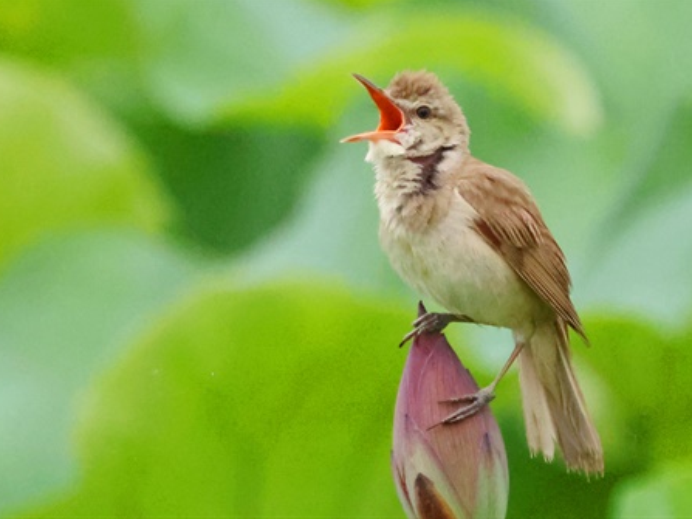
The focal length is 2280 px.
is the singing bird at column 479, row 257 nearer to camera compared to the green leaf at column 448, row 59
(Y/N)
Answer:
Y.
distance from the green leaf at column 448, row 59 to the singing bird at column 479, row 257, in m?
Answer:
About 0.592 m.
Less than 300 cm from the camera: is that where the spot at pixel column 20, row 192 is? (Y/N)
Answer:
Y.
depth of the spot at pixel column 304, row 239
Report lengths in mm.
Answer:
That's 1304 mm.
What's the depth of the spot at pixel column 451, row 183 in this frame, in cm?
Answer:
Estimated at 83.9 cm.
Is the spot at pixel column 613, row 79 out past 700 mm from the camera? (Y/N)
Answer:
Y.
